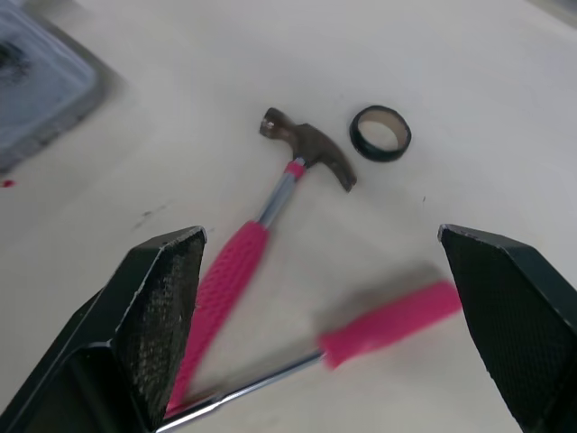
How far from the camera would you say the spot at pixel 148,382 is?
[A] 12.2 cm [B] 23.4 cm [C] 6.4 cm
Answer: C
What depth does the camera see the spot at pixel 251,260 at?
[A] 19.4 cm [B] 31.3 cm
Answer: A
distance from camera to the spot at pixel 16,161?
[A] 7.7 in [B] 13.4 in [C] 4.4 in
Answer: A
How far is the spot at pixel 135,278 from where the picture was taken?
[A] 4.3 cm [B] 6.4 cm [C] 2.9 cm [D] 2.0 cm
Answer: B
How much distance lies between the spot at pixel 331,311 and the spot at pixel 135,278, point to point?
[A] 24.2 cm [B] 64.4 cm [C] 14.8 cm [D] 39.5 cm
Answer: C
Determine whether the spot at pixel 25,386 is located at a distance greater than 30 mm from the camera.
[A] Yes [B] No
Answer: A
